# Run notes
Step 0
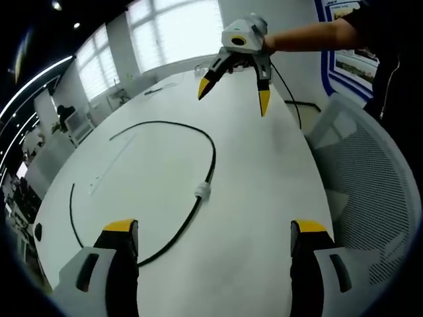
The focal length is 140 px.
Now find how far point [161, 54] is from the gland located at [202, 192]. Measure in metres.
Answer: approximately 2.754 meters
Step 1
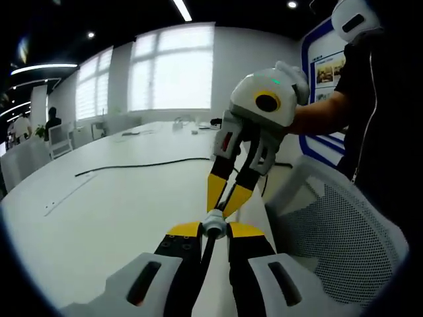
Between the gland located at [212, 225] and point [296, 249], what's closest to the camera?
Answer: the gland located at [212, 225]
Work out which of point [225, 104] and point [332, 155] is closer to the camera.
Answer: point [332, 155]
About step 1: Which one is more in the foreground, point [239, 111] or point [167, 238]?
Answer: point [167, 238]
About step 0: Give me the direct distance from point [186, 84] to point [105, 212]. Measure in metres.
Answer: approximately 1.014 meters
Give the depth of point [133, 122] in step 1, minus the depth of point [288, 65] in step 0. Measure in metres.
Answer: 0.806 meters
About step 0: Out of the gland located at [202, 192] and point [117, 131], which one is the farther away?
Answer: point [117, 131]
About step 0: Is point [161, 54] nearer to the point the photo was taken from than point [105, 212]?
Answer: no
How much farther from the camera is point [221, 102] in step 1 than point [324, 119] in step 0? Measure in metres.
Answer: 1.944 meters
